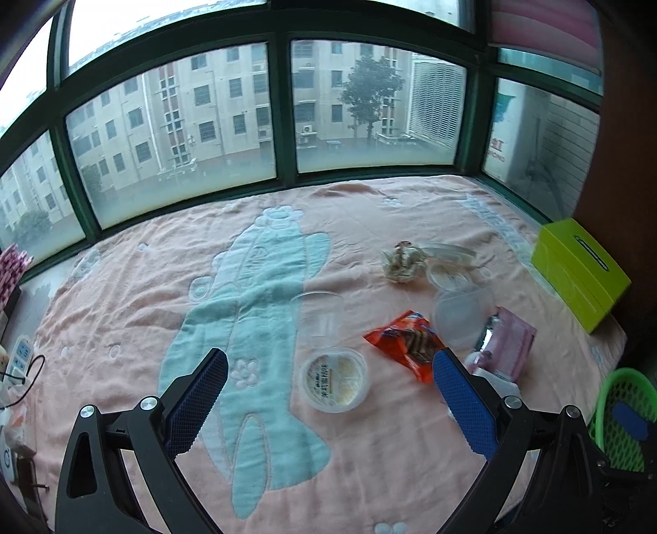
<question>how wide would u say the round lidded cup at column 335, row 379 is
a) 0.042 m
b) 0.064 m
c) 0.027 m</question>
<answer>b</answer>
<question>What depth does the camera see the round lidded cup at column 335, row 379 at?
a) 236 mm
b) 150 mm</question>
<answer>a</answer>
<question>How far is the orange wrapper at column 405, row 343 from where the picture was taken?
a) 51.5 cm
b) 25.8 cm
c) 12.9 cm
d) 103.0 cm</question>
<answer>b</answer>
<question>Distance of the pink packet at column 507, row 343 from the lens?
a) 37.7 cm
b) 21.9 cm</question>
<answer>b</answer>
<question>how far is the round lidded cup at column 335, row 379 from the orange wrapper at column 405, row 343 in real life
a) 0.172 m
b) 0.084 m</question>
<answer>b</answer>
